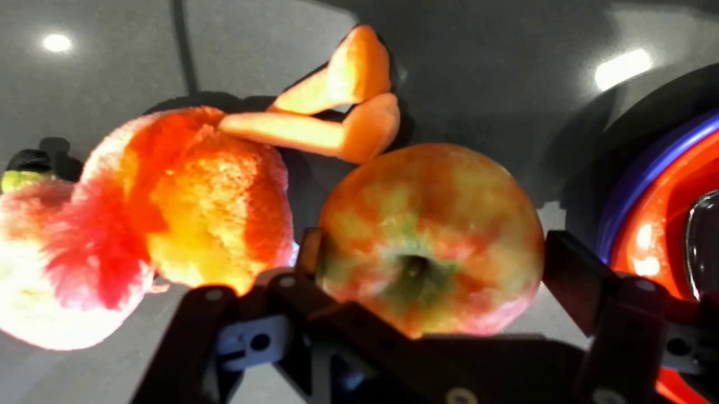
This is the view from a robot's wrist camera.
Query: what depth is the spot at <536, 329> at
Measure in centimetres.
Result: Maybe 24.1 centimetres.
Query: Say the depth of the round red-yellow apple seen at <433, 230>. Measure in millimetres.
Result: About 133 millimetres.
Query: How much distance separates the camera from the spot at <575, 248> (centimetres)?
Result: 14.1 centimetres from the camera.
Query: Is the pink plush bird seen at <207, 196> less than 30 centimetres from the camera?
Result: Yes
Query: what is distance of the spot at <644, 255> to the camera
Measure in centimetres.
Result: Roughly 19.5 centimetres from the viewpoint.
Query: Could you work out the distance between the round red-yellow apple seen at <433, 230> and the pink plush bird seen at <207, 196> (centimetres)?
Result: The distance is about 8.8 centimetres.
